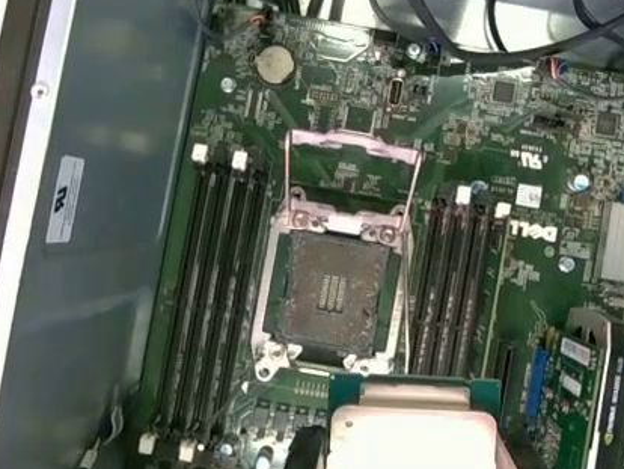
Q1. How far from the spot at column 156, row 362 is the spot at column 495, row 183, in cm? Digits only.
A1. 20.3

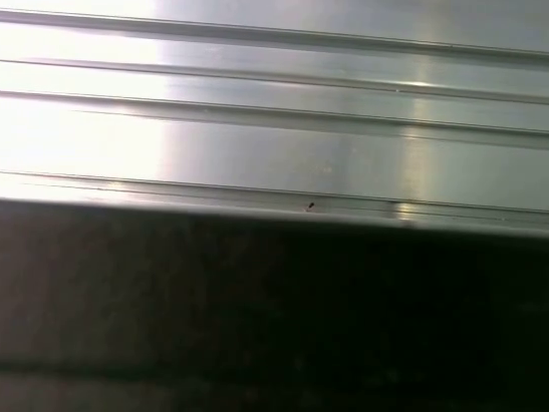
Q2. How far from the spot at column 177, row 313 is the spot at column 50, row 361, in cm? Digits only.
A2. 5.8

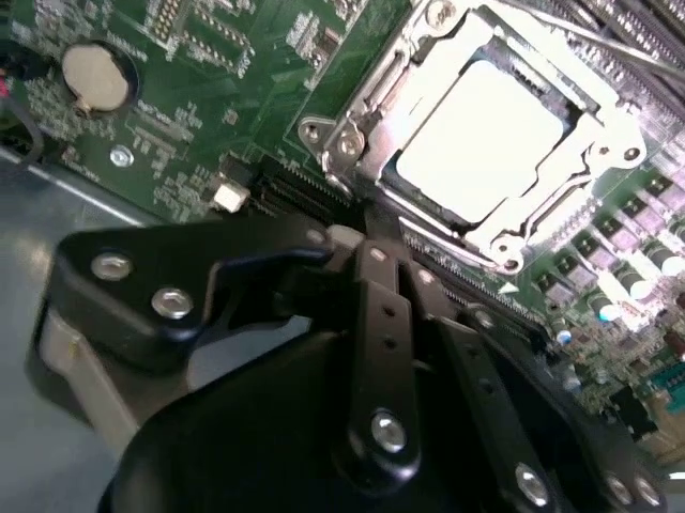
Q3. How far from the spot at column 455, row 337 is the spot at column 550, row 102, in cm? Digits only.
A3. 8.6

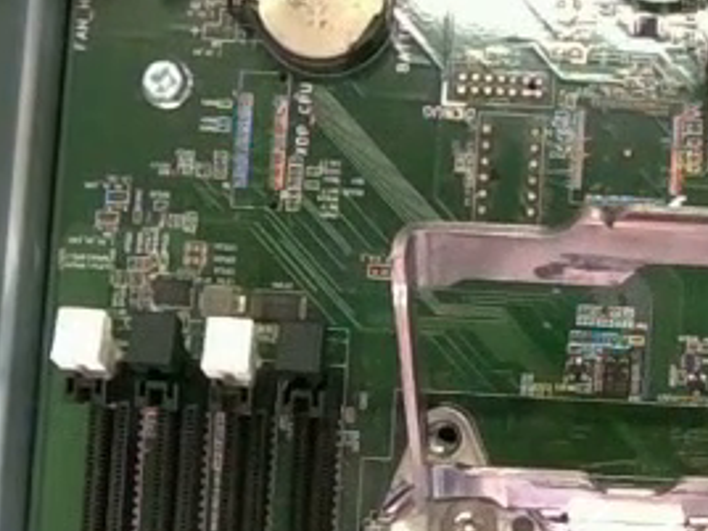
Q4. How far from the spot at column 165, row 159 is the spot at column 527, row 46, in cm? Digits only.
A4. 5.9

